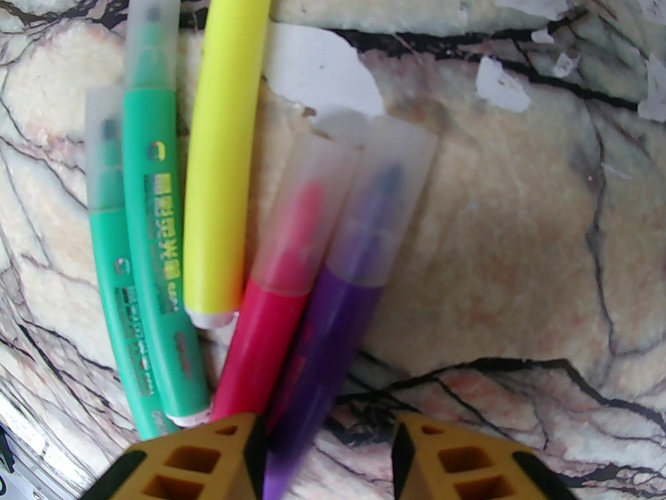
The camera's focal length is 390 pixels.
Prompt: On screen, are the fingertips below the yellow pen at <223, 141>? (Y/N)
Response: Y

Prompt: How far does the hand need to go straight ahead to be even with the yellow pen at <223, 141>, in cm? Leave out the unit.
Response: 2.5

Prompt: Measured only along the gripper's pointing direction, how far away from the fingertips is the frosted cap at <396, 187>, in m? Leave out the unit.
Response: 0.021

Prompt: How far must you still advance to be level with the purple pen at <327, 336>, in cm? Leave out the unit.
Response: 0.5

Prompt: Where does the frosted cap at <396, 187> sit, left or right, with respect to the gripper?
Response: right

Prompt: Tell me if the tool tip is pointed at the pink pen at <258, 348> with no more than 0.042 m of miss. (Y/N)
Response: Y

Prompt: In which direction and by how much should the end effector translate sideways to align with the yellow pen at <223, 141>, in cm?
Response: left: 2.7

